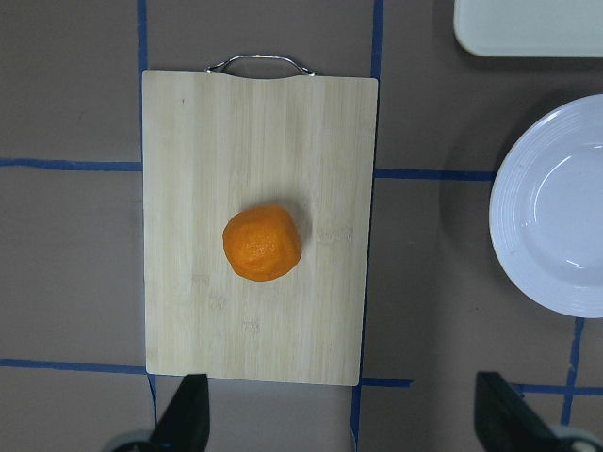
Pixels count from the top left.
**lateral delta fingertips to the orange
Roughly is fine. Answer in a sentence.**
I need to move sideways to line up with the orange, and the move is 53 mm to the left.

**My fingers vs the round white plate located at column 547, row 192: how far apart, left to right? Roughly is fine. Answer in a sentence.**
The arm's lateral step to align the jaws with the round white plate is 239 mm to the right.

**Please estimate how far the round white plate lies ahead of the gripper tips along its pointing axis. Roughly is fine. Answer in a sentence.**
In the gripper's forward direction, the gap from the tips to the round white plate measures 305 mm.

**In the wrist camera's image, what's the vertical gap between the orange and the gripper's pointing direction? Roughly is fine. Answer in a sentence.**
To bring the jaws onto the orange vertically in the wrist view, the gripper should travel 14 mm up.

